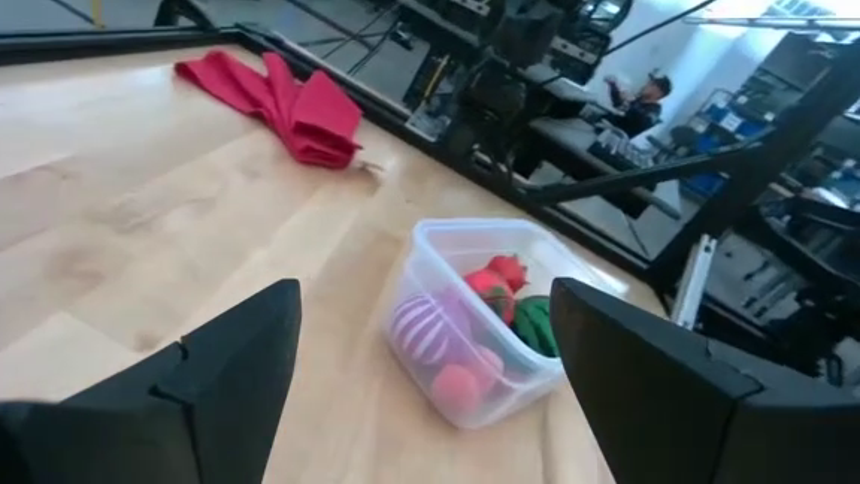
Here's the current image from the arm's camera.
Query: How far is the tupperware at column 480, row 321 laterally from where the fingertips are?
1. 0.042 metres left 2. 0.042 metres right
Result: 2
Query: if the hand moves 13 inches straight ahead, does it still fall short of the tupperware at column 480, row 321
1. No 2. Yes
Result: 1
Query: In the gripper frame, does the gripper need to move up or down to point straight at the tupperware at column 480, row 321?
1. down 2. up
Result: 1
